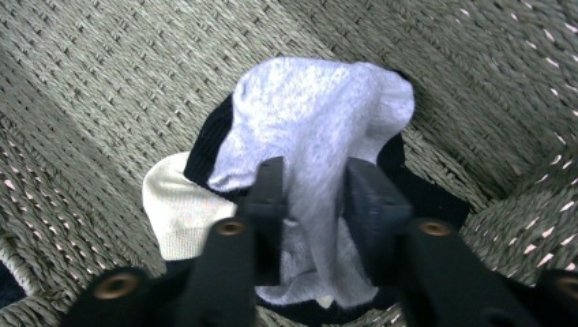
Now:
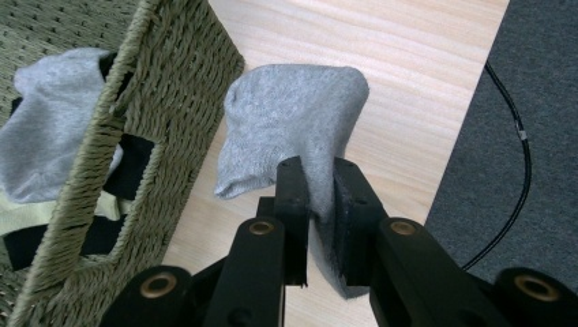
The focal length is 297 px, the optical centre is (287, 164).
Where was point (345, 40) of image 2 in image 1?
out of view
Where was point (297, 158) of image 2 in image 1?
moved
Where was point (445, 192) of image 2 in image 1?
hidden
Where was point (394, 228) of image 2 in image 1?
on the gripper
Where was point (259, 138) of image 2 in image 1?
moved
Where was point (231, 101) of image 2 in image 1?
moved
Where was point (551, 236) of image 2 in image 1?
out of view
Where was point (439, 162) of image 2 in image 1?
out of view
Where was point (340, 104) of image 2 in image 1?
moved
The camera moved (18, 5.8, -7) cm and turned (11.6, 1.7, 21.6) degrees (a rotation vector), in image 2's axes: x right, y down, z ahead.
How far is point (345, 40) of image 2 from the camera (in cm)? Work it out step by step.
In image 1: out of view, so can't triangulate
Estimated depth ≈ 24.0 cm
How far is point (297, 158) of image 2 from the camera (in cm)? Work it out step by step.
In image 1: it moved, so can't triangulate
Estimated depth ≈ 11.6 cm
